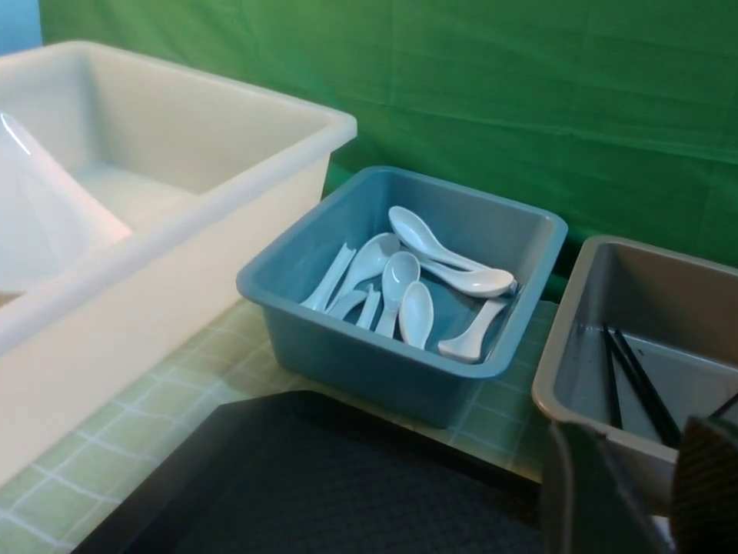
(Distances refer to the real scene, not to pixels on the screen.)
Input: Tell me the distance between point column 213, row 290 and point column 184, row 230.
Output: approximately 4.4 inches
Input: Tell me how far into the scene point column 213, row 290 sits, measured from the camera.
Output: approximately 23.2 inches
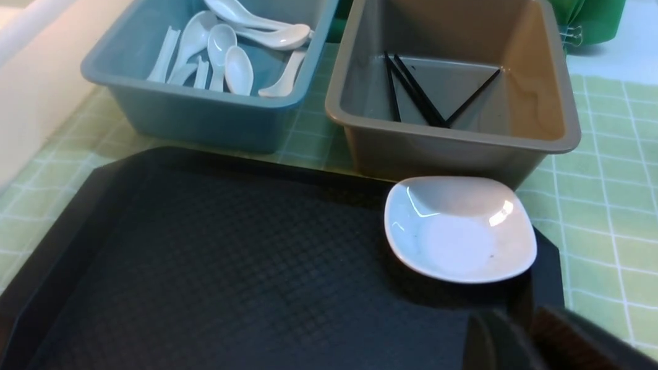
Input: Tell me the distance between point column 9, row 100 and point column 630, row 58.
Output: approximately 29.1 inches
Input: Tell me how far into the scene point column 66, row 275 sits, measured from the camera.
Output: approximately 18.3 inches
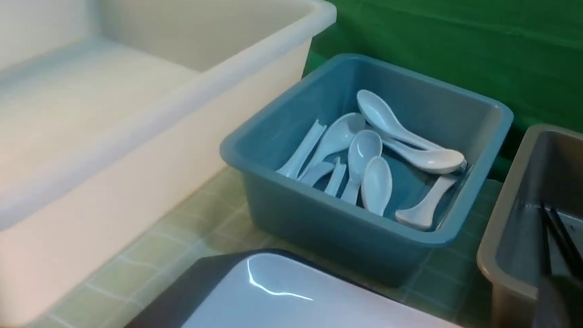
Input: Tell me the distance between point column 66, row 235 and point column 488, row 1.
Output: approximately 18.6 inches
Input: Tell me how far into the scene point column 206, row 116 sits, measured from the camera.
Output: approximately 22.4 inches
